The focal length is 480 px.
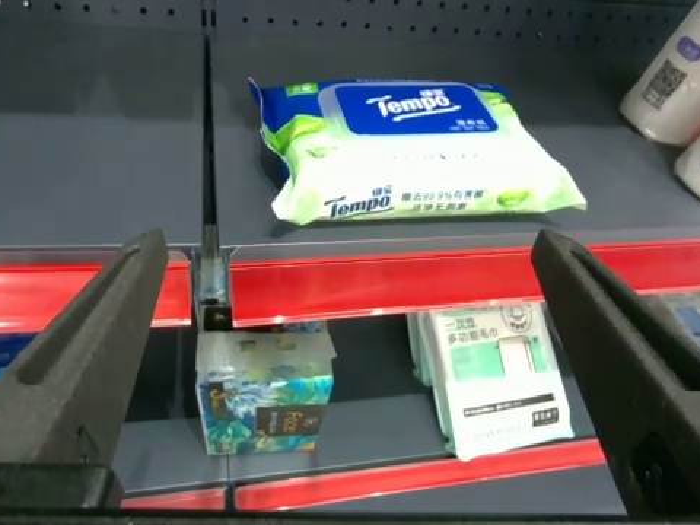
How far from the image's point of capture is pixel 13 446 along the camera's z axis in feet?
0.20

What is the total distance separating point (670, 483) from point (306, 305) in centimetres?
22.0

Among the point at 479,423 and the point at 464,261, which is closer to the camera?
the point at 464,261

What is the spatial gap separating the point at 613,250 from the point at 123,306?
0.33 m

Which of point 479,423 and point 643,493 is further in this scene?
point 479,423

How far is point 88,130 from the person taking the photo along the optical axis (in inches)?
12.74

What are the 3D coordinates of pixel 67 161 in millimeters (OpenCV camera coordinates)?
(-182, -66, 298)

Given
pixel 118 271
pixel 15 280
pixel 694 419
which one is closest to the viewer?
pixel 694 419

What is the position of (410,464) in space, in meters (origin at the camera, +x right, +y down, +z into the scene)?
(0.080, 0.266, 0.642)

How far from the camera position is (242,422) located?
1.701ft

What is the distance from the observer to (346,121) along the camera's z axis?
0.947 feet

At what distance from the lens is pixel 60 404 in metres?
0.07

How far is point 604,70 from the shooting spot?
52.5 cm

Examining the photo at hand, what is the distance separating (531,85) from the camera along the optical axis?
18.79 inches

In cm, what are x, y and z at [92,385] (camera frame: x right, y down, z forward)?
(-4.4, 2.1, 8.0)

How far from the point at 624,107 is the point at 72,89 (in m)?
0.47

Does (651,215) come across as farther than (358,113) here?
Yes

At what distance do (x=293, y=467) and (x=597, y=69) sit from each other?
57.2cm

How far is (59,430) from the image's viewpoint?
0.224ft

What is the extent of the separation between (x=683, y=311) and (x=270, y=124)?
815mm

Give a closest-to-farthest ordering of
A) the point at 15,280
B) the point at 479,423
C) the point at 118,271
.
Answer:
the point at 118,271 < the point at 15,280 < the point at 479,423

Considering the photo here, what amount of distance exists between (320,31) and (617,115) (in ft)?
0.95

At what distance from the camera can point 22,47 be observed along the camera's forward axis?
382 millimetres
